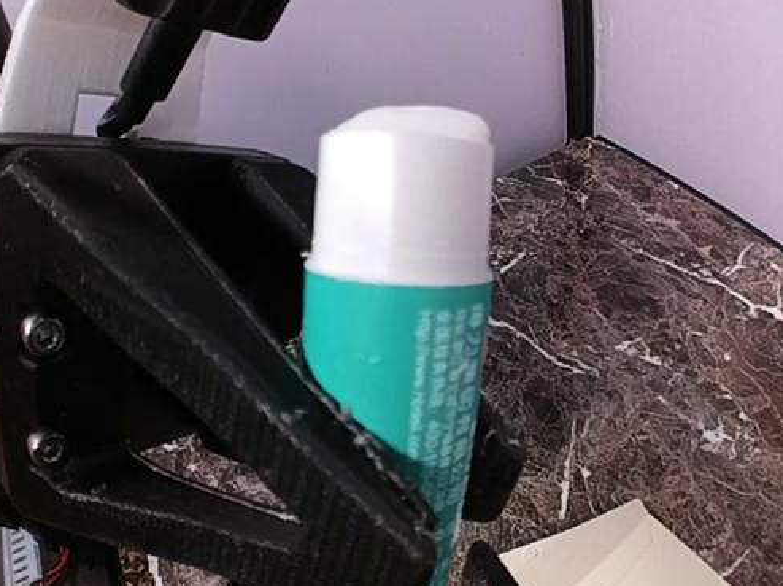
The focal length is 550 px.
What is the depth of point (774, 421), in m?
0.349
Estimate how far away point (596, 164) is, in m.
0.633
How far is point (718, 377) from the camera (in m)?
0.392
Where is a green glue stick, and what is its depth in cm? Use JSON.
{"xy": [401, 280], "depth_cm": 5.7}
